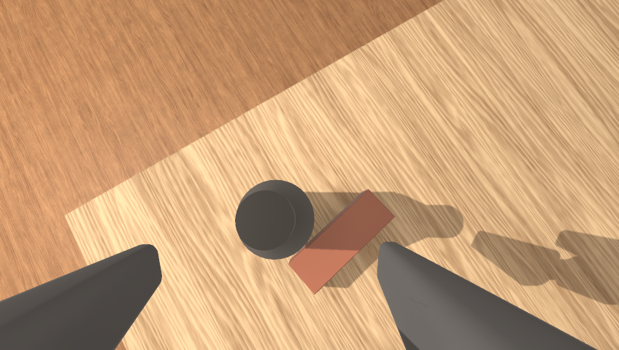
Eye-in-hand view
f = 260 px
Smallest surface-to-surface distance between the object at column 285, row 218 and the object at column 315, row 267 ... 0.7 cm
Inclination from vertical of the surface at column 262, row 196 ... 90 deg
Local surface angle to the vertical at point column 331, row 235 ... 90 deg
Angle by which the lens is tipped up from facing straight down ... 9 deg
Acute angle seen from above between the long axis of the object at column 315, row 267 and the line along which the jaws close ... 42 deg
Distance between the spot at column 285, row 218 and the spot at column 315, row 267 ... 11.2 cm
